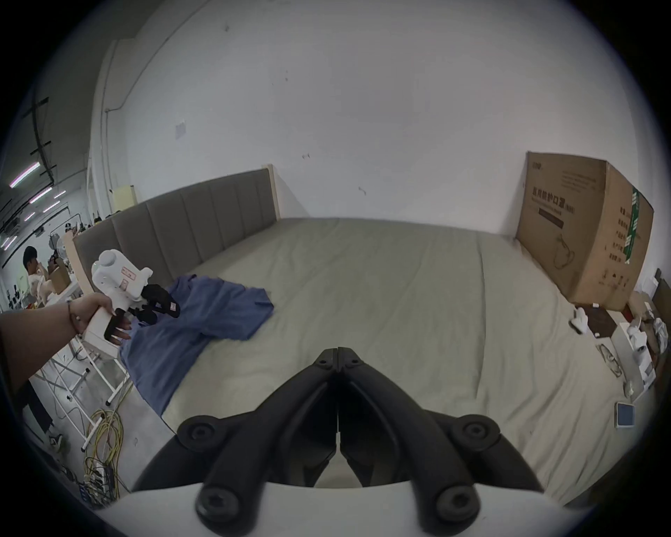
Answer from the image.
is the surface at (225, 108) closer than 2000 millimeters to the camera yes
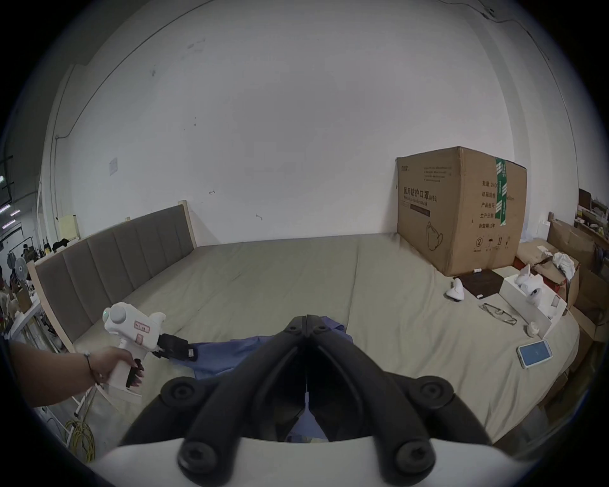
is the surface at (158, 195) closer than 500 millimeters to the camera no
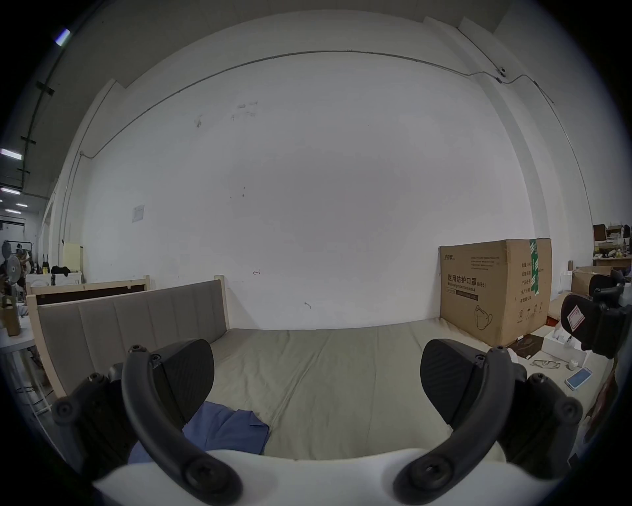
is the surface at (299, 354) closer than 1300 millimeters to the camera yes
